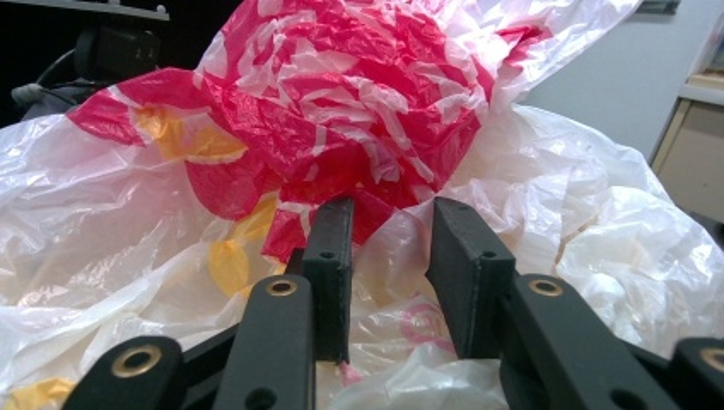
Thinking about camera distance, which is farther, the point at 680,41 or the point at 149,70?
the point at 680,41

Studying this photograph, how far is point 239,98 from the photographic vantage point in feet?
0.384

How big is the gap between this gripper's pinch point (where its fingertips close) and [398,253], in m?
0.010

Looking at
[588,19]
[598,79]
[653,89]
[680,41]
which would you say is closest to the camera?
[588,19]

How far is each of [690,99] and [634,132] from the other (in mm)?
172

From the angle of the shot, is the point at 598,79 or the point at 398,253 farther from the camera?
the point at 598,79

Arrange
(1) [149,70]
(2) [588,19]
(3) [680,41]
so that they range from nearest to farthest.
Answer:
(2) [588,19]
(1) [149,70]
(3) [680,41]

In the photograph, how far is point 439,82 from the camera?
112mm

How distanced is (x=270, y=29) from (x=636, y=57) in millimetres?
1514

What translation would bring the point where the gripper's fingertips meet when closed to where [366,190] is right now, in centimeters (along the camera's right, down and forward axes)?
(-0.7, -1.3, 0.7)

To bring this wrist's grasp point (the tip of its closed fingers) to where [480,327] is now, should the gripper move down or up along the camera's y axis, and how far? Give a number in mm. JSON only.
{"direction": "down", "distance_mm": 18}

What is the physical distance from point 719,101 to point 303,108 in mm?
1464

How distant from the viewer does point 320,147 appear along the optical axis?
0.107m

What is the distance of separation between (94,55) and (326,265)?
24.6cm

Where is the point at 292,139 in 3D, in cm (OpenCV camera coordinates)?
(-2.0, -1.9, 10.9)

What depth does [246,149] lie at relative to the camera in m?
0.150

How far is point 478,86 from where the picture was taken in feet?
0.371

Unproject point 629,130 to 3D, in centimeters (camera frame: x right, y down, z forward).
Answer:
(94.8, -26.4, 129.5)

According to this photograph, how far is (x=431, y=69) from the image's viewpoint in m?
0.114

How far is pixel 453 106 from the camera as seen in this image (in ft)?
0.356

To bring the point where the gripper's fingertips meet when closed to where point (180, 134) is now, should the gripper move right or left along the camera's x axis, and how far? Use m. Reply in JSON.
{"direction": "left", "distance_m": 0.083}

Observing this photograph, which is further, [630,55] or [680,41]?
[630,55]

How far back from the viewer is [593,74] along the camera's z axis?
4.422ft

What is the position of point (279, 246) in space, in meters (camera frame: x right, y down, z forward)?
(-0.028, 0.014, 0.126)

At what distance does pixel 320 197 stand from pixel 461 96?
0.054 meters

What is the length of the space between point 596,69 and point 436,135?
5.103ft

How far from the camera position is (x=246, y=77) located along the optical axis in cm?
12.4
